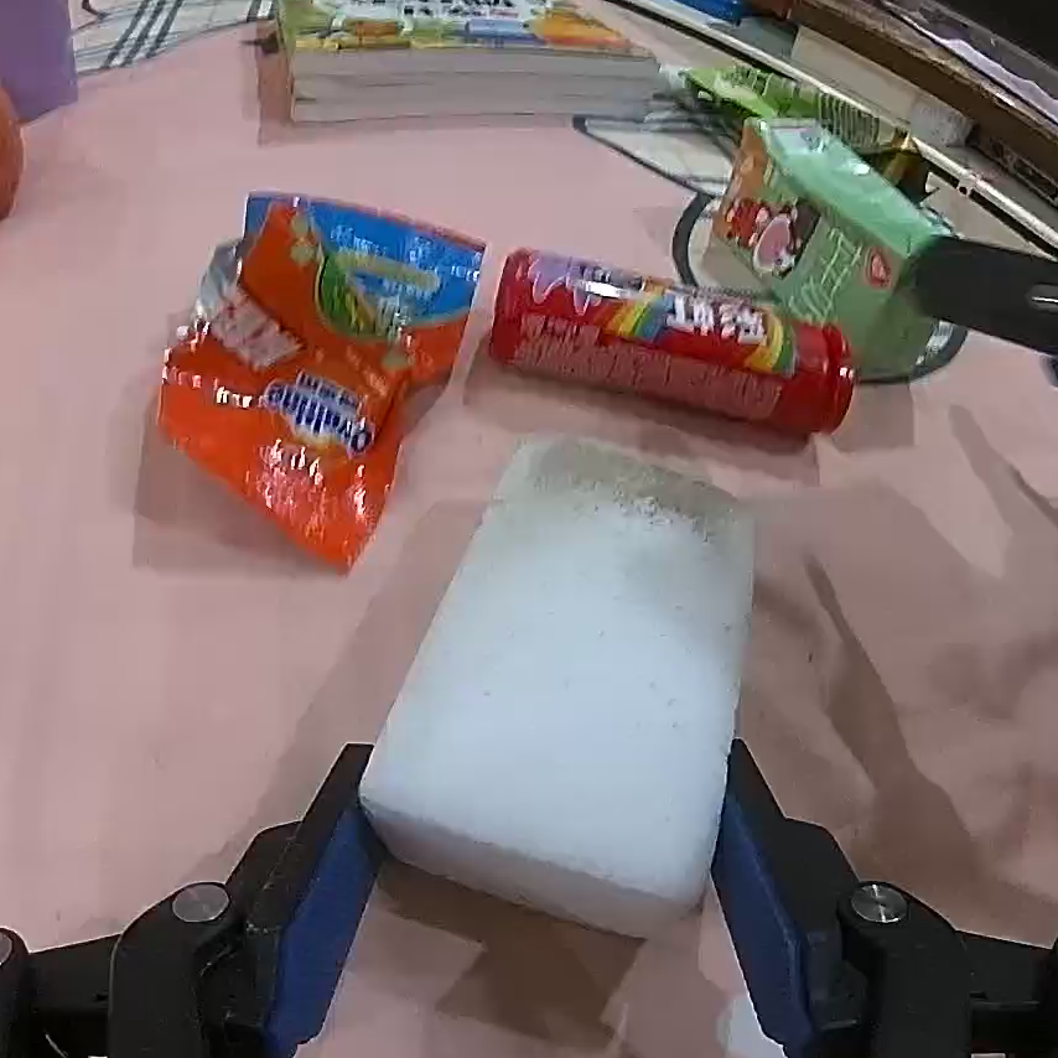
What distance is the red candy tube from the camera at? Tell me briefly.
The camera is separated from the red candy tube by 6.6 inches.
How much jaw opening does the white foam block require? Tell me briefly.
From the image, the width of the white foam block is estimated at 1.9 inches.
what is distance of the white foam block to the camera
Tell me briefly.
The estimated depth of the white foam block from the camera is 4.1 inches.
